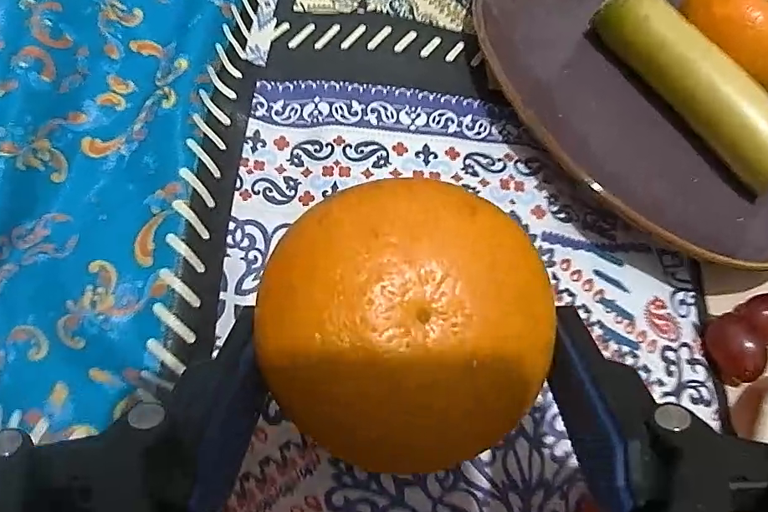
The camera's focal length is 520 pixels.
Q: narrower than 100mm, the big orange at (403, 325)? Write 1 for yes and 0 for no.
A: 1
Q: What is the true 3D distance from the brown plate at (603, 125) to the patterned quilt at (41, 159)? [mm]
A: 200
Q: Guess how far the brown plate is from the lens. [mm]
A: 190
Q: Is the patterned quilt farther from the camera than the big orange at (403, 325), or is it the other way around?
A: patterned quilt
